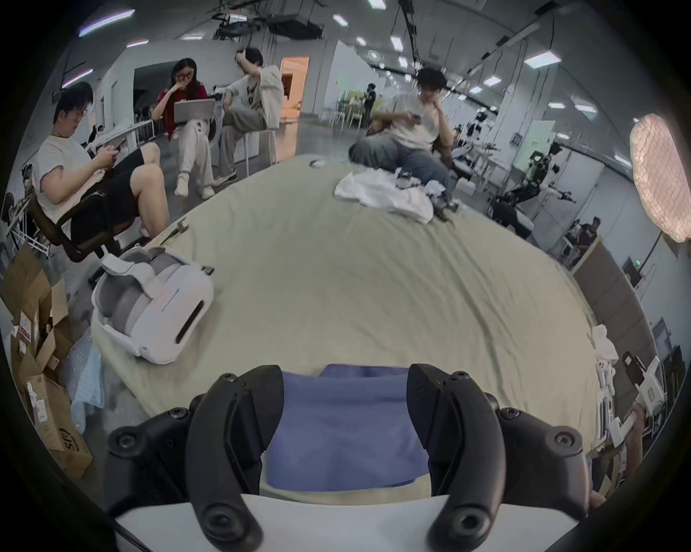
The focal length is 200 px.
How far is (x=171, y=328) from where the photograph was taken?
0.20 meters

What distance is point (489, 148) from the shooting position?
2.73 meters

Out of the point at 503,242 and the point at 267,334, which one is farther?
the point at 503,242

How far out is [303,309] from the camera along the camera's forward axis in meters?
0.36

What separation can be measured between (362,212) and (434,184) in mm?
417

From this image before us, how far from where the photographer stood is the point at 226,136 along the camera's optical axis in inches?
47.87

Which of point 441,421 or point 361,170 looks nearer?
point 441,421

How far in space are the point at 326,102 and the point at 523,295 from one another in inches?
276.84

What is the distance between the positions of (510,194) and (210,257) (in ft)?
10.61

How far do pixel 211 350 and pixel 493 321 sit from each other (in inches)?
24.36

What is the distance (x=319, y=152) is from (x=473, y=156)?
9.948ft

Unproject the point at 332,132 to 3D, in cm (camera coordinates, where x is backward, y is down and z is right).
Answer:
(-417.2, -350.9, -33.0)

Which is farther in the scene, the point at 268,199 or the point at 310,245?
the point at 268,199

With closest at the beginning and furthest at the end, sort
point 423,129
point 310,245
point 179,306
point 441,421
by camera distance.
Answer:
1. point 441,421
2. point 179,306
3. point 310,245
4. point 423,129

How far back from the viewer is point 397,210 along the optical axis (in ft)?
2.15

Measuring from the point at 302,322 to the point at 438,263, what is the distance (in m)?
0.40

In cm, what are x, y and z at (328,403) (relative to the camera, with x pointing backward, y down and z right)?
(-23.4, 16.6, -2.3)

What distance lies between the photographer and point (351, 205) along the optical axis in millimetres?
656

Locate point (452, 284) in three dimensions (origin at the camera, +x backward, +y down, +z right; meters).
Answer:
(-0.488, 0.021, 0.278)

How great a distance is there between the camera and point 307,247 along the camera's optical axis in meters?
0.48

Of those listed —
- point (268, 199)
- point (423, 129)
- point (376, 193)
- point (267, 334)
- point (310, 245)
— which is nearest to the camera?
point (267, 334)

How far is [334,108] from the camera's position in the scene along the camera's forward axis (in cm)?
489.4

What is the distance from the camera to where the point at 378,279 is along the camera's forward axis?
1.481 feet
